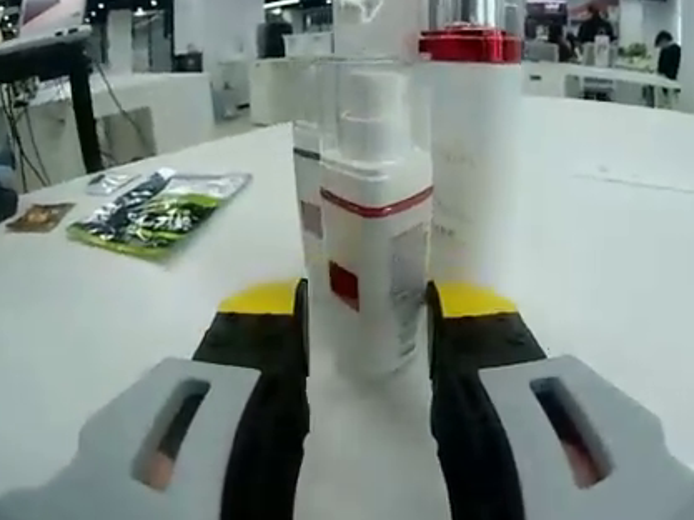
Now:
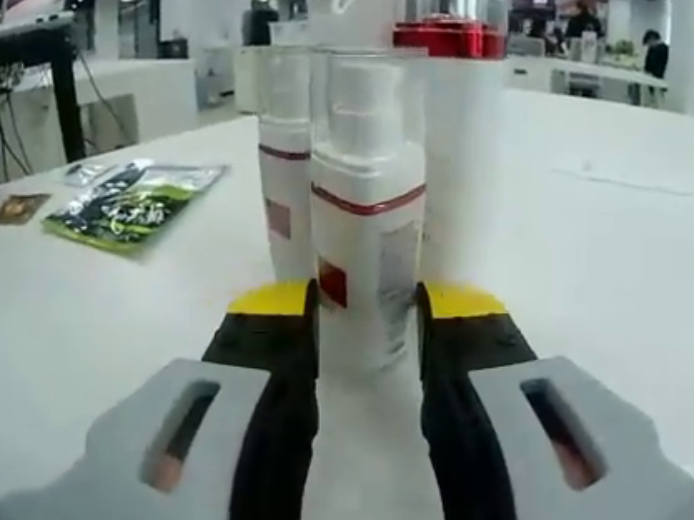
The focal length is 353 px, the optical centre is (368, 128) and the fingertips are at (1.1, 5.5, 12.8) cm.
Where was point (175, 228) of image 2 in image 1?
[202, 234]
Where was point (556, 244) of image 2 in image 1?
[571, 246]
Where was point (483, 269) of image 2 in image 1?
[502, 272]
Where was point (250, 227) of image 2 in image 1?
[279, 232]
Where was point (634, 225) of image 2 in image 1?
[648, 225]
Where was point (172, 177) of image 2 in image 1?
[195, 186]
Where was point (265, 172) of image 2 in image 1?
[300, 176]
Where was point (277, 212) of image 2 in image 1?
[313, 215]
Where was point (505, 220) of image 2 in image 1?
[521, 224]
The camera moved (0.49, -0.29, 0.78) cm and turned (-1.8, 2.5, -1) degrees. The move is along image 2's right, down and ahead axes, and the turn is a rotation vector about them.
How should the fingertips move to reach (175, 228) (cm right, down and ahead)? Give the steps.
Same point in image 1: (202, 234)
Lens distortion: too large to triangulate
Depth by eye ≈ 21.7 cm
Right of the camera ≈ -13.7 cm
Down from the camera ≈ 7.1 cm
From the fingertips = (right, down, depth) - fingertips = (-13.7, 7.1, 21.7) - (1.1, 5.5, 12.8) = (-14.8, 1.6, 8.9) cm
Between the fingers? no
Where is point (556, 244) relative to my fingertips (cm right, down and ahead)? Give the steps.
Same point in image 1: (571, 246)
Lens distortion: too large to triangulate
Depth by eye ≈ 20.5 cm
Right of the camera ≈ 12.8 cm
Down from the camera ≈ 7.8 cm
From the fingertips = (right, down, depth) - fingertips = (12.8, 7.8, 20.5) - (1.1, 5.5, 12.8) = (11.7, 2.3, 7.7) cm
Between the fingers? no
